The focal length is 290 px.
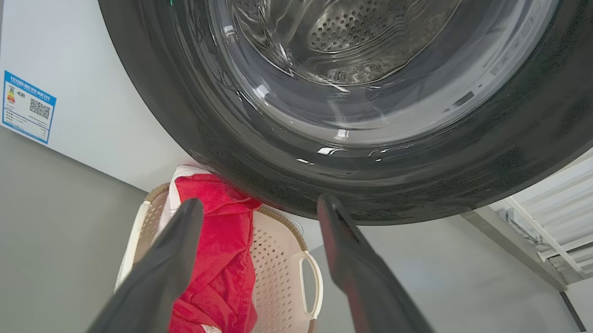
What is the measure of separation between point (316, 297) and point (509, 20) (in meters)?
0.41

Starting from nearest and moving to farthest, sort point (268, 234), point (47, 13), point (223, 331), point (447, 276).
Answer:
1. point (47, 13)
2. point (223, 331)
3. point (268, 234)
4. point (447, 276)

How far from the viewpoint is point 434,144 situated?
0.35 metres

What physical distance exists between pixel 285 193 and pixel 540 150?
26.4cm

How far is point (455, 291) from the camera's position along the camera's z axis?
1.10m

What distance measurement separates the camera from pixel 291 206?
1.222ft

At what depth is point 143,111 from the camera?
1.148ft

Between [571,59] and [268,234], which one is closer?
[571,59]

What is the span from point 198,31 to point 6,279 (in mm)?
371

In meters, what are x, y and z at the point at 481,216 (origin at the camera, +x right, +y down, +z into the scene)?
(0.944, 0.256, 1.591)

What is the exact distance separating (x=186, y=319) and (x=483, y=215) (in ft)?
5.50

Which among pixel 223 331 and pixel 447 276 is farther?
pixel 447 276

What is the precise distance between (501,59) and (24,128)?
23.79 inches

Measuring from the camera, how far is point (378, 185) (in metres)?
0.37

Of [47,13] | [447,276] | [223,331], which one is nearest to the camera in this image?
[47,13]

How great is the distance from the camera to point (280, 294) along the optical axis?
490 mm

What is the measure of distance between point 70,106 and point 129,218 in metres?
0.20

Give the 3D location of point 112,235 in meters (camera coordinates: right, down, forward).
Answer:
(-0.280, 0.106, 0.423)

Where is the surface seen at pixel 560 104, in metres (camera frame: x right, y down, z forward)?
(0.251, -0.060, 0.291)

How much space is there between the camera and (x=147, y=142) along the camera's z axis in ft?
1.29

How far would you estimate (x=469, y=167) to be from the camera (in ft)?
1.10

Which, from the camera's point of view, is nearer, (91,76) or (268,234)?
(91,76)

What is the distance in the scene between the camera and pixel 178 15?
245 millimetres
